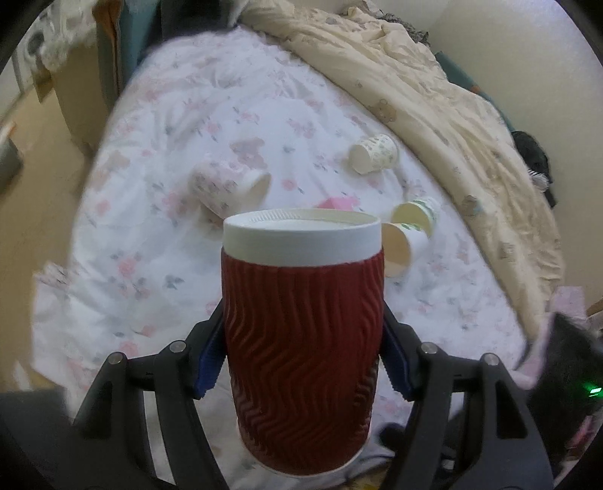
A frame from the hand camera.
Find the real distance, not the image one, between pixel (x=321, y=319) and pixel (x=256, y=53). I need it in centimetres. Round it. Answer in a sentence.
It's about 63 cm.
At what distance from the camera does pixel (x=115, y=263) appear in centimetres? Round it. Tell me briefly.
About 18 cm from the camera.
Which one is closer to the lens, pixel (x=365, y=57) or pixel (x=245, y=296), in this image? Answer in a sentence.
Pixel (x=245, y=296) sits closer.
Is pixel (x=256, y=53) more in the foreground than pixel (x=321, y=319)?
no
